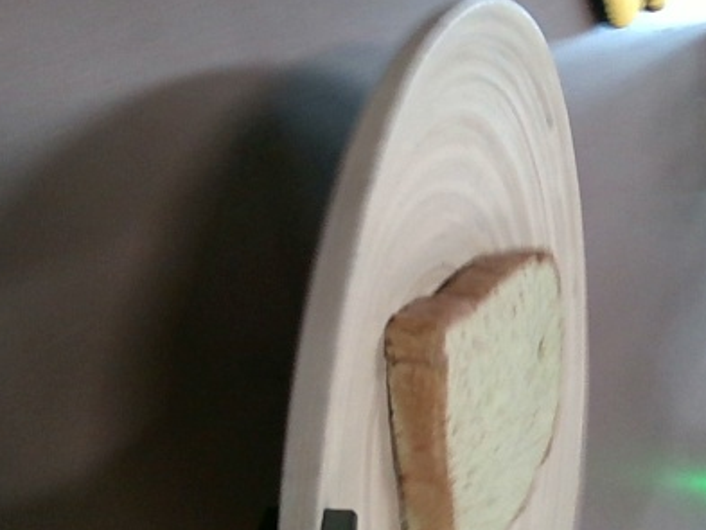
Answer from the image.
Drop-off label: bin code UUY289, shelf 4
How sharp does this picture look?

Somewhat blurry and grainy

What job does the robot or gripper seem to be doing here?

It seems to be picking up or placing food on a dish, though the exact step isn't clear.

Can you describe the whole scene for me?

A slice of bread with a brown crust rests on a pale round plate marked with circular rings. The plate sits on a dull greyish-brown surface and casts a dark shadow to the left. A bit of something yellow shows at the top right, and there is a green glow near the lower right edge.

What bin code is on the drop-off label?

The bin code is UUY289.

is the spot at pixel column 696, row 275 more distant from the lens than the spot at pixel column 615, row 345

Yep

